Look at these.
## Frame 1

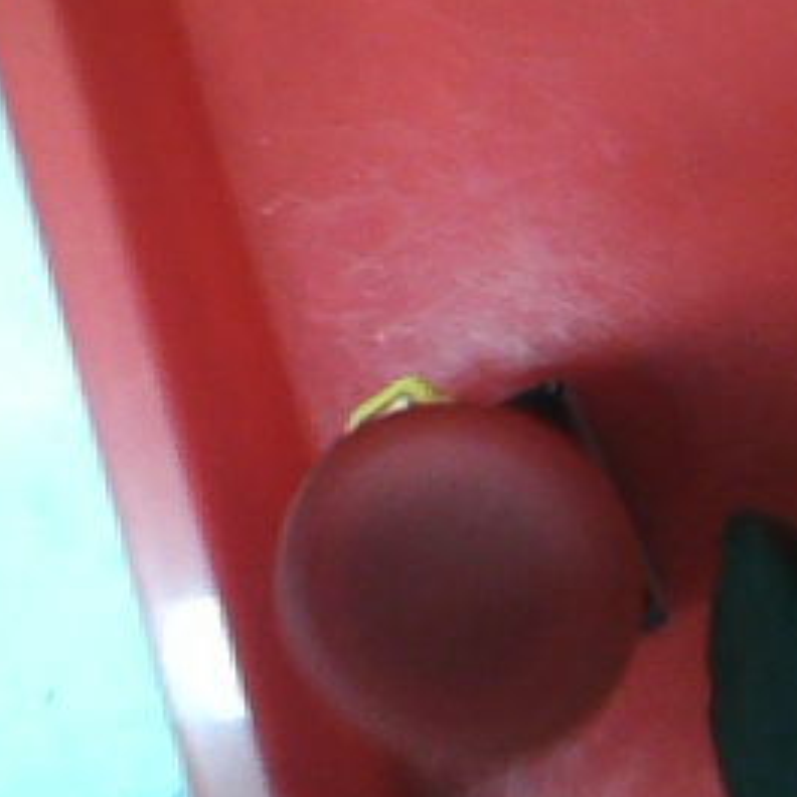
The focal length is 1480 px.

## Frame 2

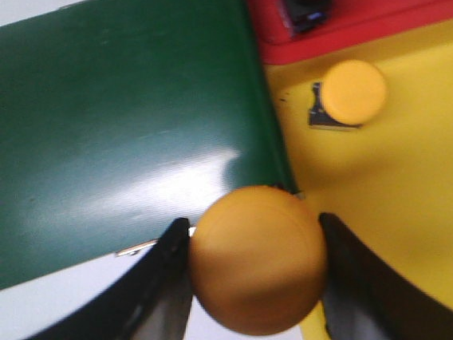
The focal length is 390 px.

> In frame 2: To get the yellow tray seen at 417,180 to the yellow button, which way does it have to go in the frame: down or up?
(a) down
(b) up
(b) up
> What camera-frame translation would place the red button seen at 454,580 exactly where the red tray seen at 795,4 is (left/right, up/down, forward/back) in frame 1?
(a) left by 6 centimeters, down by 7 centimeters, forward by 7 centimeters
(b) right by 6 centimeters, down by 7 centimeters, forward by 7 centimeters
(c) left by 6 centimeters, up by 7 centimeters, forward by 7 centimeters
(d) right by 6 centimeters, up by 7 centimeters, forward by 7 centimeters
(d) right by 6 centimeters, up by 7 centimeters, forward by 7 centimeters
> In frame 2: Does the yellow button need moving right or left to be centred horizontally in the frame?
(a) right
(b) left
(b) left
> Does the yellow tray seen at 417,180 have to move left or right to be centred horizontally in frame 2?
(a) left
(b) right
(a) left
